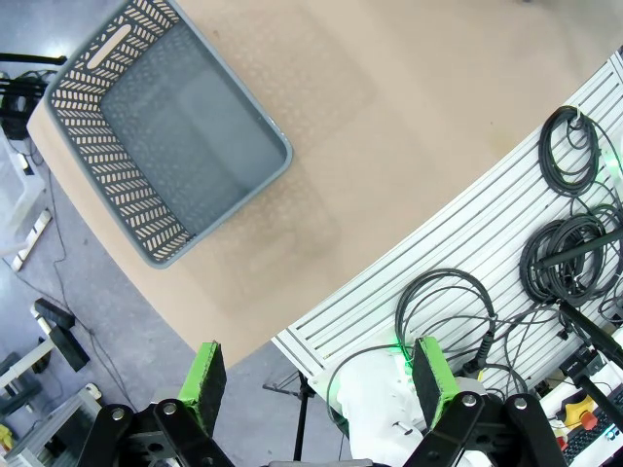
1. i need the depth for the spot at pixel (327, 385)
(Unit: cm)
Approx. 70.6 centimeters
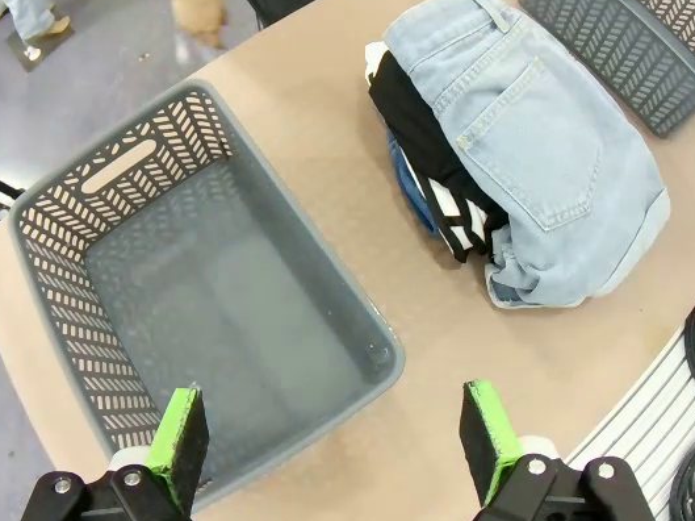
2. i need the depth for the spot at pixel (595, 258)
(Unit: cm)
Approx. 36.8 centimeters
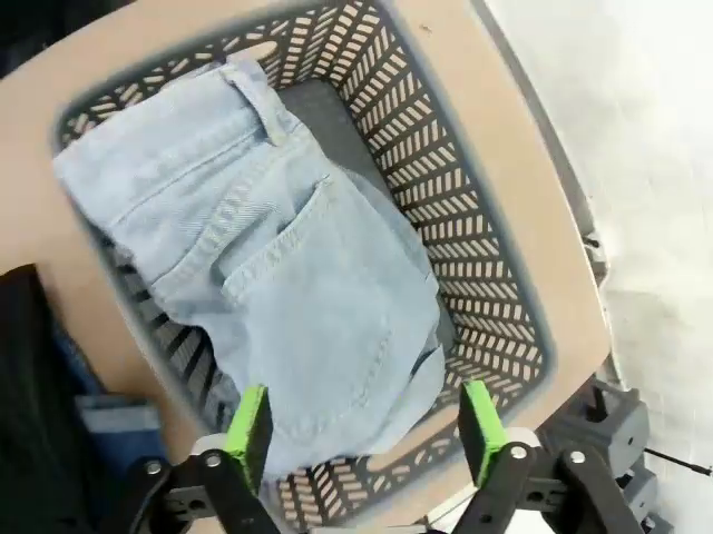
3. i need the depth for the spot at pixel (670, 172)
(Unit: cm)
Approx. 105.2 centimeters
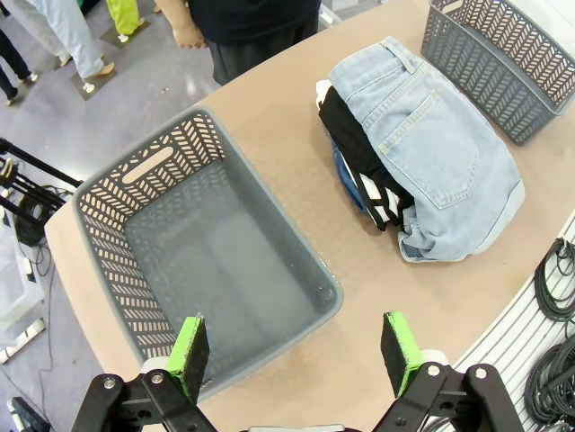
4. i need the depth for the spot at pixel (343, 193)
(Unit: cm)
Approx. 47.5 centimeters
